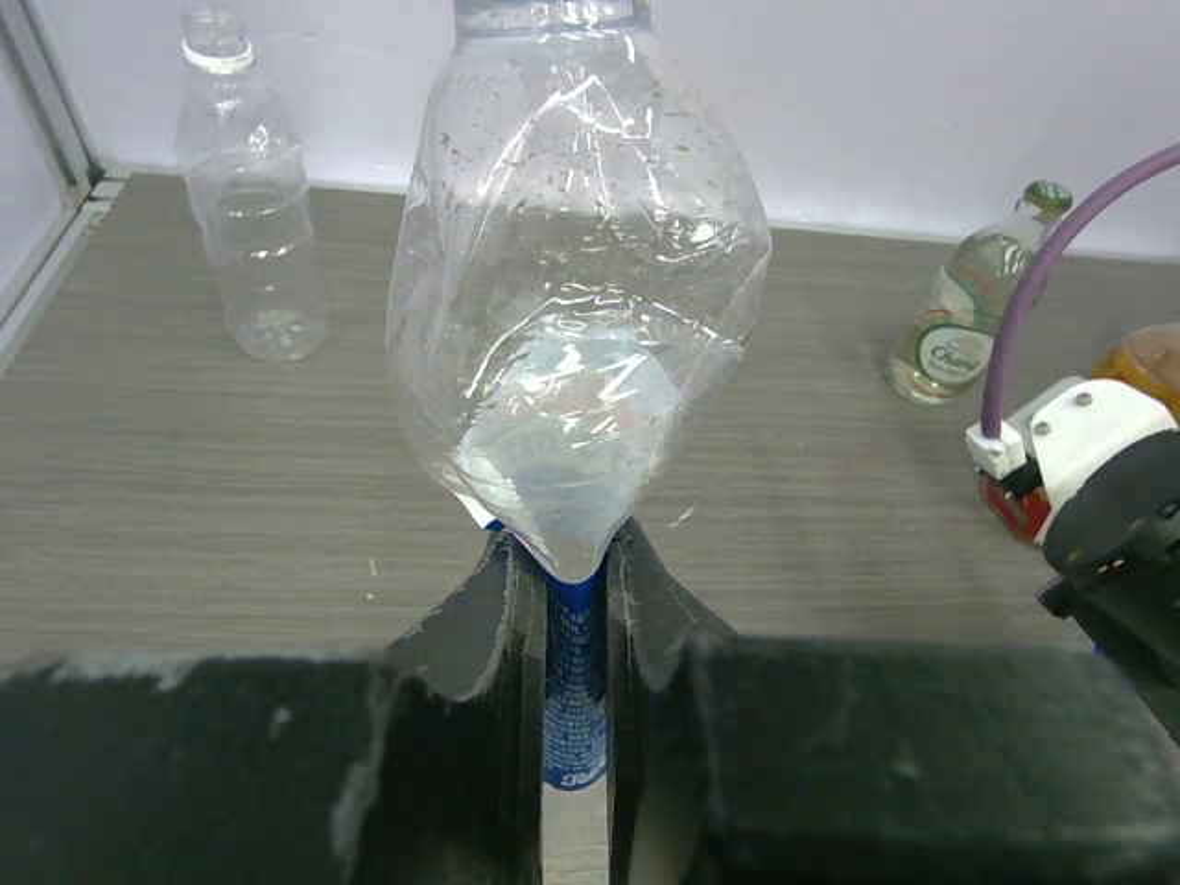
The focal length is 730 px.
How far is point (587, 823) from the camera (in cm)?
33.2
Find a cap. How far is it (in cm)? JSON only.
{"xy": [214, 47], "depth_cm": 34.4}
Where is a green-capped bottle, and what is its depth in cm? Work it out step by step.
Location: (941, 358)
Edge pixels: (917, 401), (1032, 182)
Span in the image = sqrt((1032 - 917)^2 + (401 - 182)^2) = 247 px
Physical span ≈ 16.4 cm
Depth = focal length * physical span / span in the image = 730 * 16.4 / 247 = 48.5 cm
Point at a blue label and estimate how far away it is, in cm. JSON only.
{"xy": [576, 649], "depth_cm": 11.9}
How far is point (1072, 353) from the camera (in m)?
0.612
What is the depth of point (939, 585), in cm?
44.2
